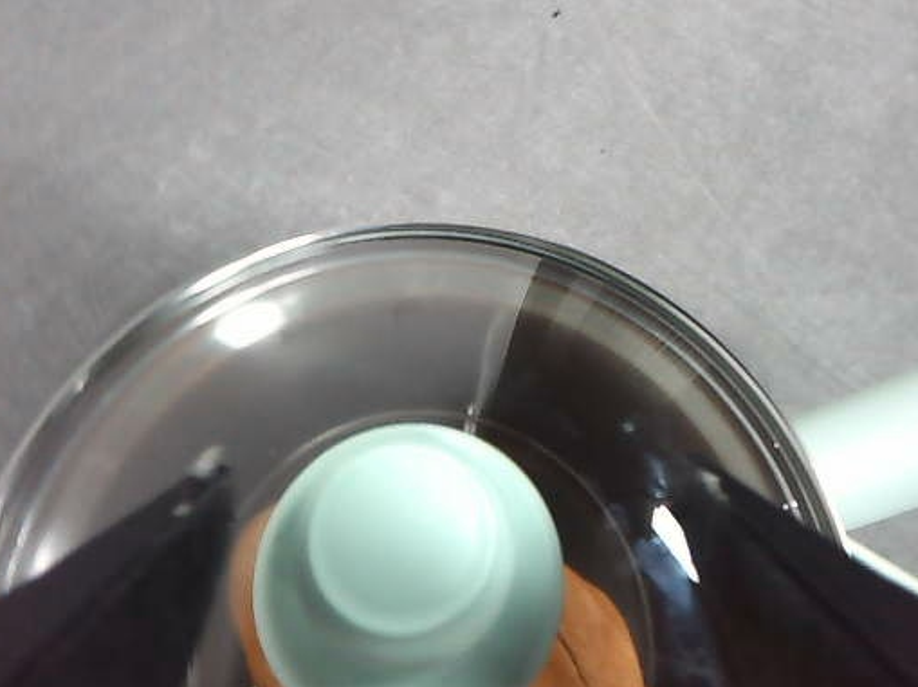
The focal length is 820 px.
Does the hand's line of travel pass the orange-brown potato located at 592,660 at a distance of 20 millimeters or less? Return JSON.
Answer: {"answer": false}
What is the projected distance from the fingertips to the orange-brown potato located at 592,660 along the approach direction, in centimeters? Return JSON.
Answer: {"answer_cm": 1.0}
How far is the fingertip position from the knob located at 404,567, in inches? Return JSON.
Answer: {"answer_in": 0.7}
